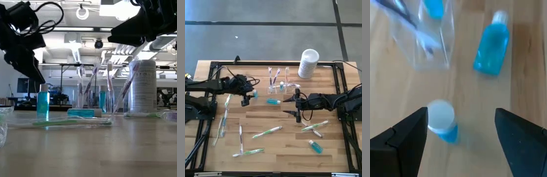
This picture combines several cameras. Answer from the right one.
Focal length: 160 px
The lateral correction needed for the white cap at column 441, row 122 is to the left.
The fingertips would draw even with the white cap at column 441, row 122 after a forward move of 0.4 in.
